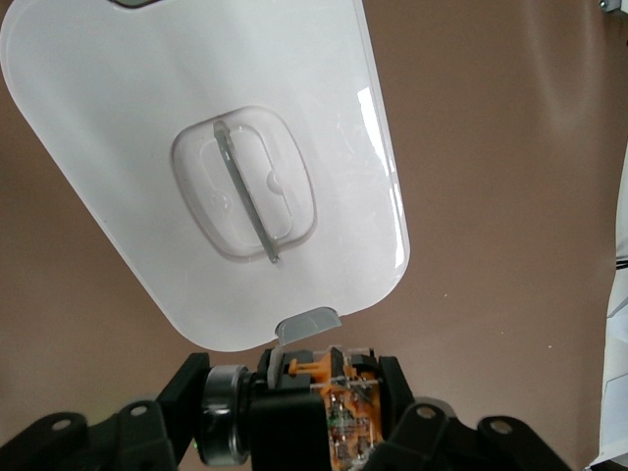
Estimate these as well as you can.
- does the camera sit more than 40 cm from pixel column 344, row 61
Write 1 for yes and 0 for no.
- 0
- does pixel column 76, row 443 sit further than 4 cm away from the lens
Write 1 for yes and 0 for no.
- 1
- Report the depth value at pixel column 544, row 444.
- 9.8 cm.
- Can you tell if pixel column 110, row 110 is more than 61 cm away from the camera? Write 1 for yes and 0 for no.
- 0
